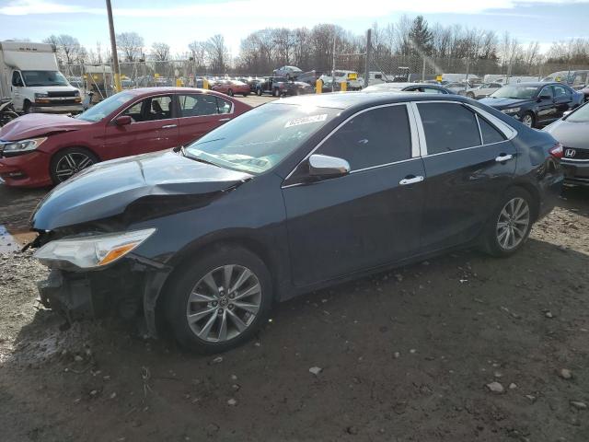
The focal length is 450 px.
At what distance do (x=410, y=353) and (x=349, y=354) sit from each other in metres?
0.42

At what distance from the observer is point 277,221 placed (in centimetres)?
304

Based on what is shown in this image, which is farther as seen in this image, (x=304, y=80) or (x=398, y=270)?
(x=304, y=80)

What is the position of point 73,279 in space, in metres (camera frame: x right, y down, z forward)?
(-1.35, 0.36, 2.78)

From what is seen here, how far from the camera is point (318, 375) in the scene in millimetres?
2857

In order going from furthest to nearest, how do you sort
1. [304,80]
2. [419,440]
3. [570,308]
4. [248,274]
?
[304,80], [570,308], [248,274], [419,440]

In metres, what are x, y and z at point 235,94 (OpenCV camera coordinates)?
(-5.08, -10.83, 38.91)

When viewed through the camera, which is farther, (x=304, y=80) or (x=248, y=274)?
(x=304, y=80)

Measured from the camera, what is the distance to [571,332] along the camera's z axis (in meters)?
3.34

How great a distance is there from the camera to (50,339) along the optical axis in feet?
10.6

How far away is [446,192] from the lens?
388 centimetres

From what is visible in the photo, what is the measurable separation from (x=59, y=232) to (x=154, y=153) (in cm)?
149

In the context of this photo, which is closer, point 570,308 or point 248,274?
point 248,274

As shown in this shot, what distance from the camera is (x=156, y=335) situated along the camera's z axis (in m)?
2.84

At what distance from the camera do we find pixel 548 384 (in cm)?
278

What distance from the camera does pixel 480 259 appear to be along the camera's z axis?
4.60 meters

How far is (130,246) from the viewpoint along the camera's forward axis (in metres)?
2.63

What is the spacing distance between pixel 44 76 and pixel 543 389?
69.9 feet

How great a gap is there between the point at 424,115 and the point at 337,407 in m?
2.51

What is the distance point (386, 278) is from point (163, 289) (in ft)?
7.07

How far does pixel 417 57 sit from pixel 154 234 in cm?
2789

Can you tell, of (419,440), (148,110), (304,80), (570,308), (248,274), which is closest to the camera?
(419,440)

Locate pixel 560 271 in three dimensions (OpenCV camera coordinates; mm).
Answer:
(2569, 484, 4383)
